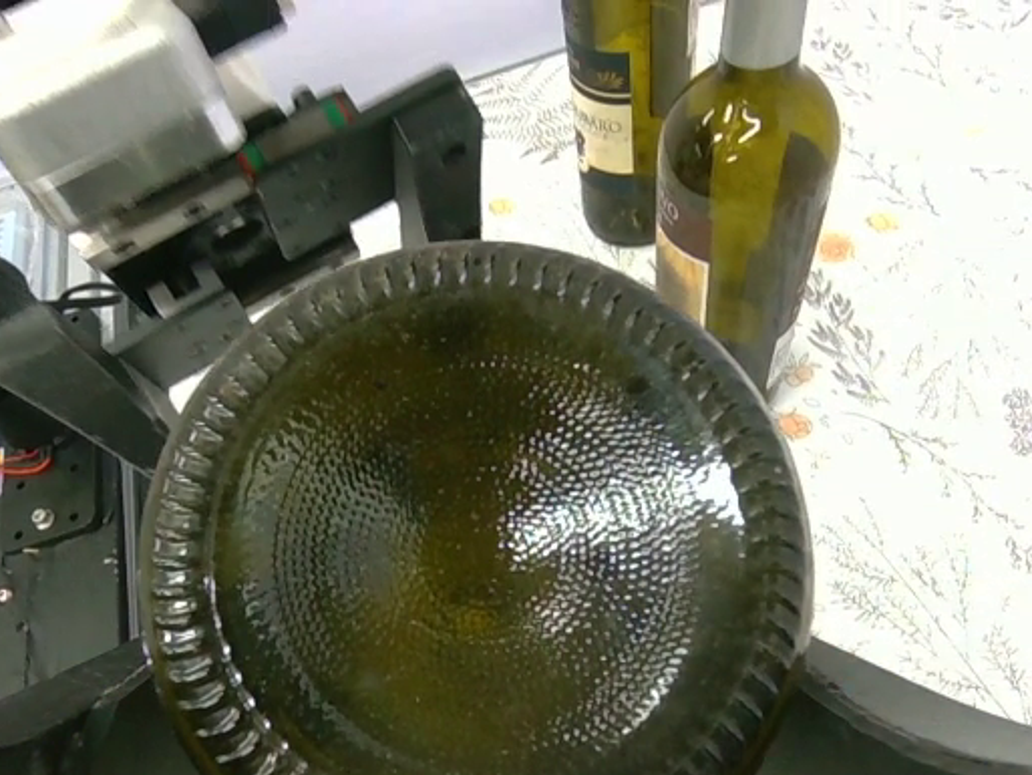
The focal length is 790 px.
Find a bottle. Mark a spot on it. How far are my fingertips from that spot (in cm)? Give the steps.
Where the fingertips would meet: at (471, 594), depth ≈ 14.9 cm
Bottle: at (751, 129), depth ≈ 30.6 cm
Ahead = object depth - fingertip depth = 30.6 - 14.9 = 15.7 cm
Right of the fingertips ≈ 10.8 cm
Down from the fingertips ≈ -16.1 cm
Straight-line distance = √(ahead² + right² + down²) = √(15.7² + 10.8² + (-16.1)²) = 24.9 cm
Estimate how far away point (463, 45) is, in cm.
71.6
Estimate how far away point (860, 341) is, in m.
0.486
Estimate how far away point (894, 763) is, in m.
0.070
